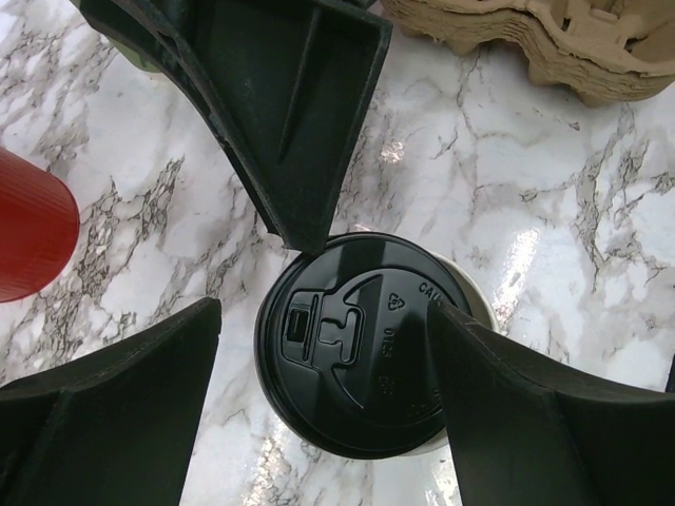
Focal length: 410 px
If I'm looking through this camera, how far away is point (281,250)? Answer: ~30.0 centimeters
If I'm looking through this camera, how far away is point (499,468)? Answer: ~8.6 centimeters
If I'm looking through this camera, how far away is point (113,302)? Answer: ~29.6 centimeters
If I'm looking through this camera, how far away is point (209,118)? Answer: ~17.5 centimeters
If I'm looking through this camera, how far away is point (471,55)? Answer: ~32.9 centimeters
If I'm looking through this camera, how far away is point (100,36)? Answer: ~34.8 centimeters
